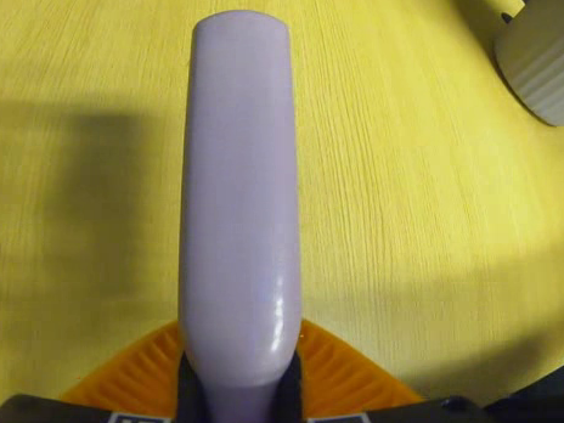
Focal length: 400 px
What's the camera depth reading for the yellow desktop at (6, 184) (centimetres)?
Answer:
Approximately 22.0 centimetres.
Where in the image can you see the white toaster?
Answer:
I can't tell, because I don't see any white toaster.
